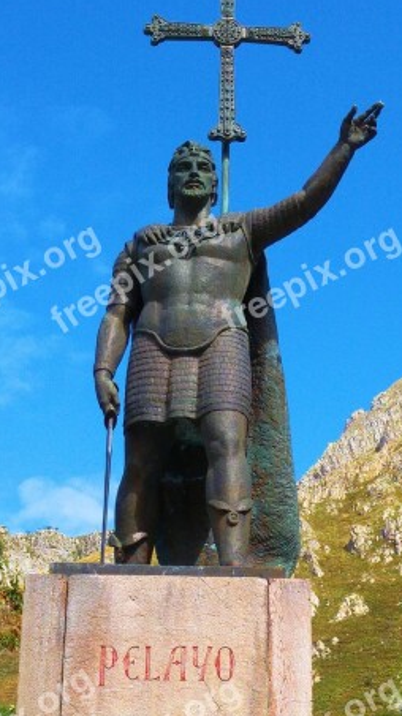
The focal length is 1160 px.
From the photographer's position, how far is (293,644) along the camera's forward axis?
6.56 meters

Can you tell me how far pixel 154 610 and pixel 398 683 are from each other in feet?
239

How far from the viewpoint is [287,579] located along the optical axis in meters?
6.74

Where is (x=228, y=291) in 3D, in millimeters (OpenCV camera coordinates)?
(188, -452, 7906)

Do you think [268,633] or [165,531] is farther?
[165,531]

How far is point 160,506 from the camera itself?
7861mm

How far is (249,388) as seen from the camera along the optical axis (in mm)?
7656

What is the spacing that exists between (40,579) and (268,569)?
4.32ft

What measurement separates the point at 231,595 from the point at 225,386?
144cm

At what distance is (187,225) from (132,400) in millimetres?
1435

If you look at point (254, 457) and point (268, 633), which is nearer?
point (268, 633)

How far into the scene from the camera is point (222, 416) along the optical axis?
7.38 metres

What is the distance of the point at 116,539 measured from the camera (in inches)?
295

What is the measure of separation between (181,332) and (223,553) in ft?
4.92

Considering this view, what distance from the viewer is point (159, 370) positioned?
763 cm

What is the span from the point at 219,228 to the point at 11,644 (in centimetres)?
857

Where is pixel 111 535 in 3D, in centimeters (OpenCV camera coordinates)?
(-58, 115, 756)

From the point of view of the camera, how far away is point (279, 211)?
804 centimetres

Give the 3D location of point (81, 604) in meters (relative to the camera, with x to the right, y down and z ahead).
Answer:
(-0.67, 1.39, 6.58)

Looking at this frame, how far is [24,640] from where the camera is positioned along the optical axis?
21.7 ft

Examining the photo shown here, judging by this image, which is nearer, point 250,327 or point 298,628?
point 298,628
